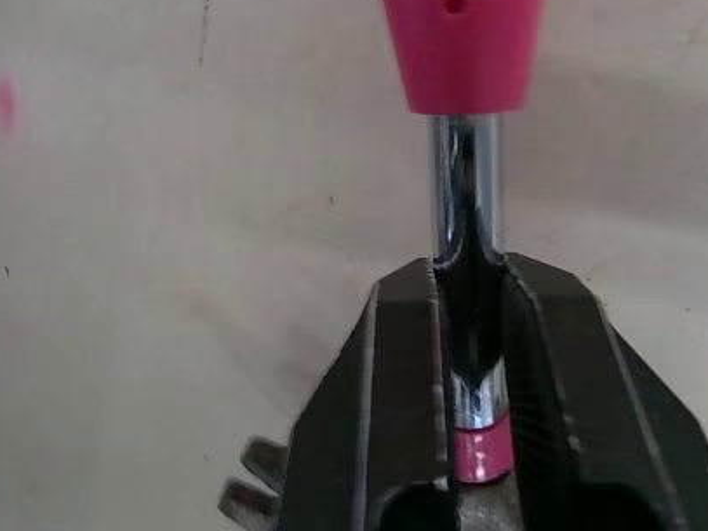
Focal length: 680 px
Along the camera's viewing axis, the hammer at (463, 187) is 9.1 cm out.
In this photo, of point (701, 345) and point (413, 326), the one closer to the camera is point (413, 326).
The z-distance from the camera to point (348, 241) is 11.3 cm.
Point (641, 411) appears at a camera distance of 6.4 cm.
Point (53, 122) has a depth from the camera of 12.1 cm.
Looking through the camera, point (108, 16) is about 11.4 cm away.
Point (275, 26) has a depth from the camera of 10.8 cm.
